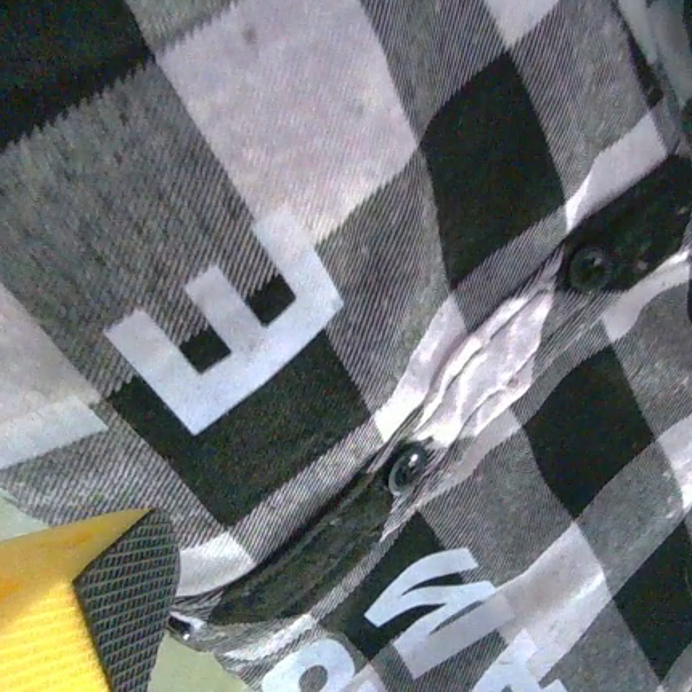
If the gripper travels 0.08 meters the way it's pointing, do its fingertips stop short of the point level with the black button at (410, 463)? Reply YES or NO.
NO
Is the gripper to the left or right of the shirt at (331, 241) in the image?
right
As seen in this image, should the gripper go up or down to move away from the shirt at (331, 241)?
down
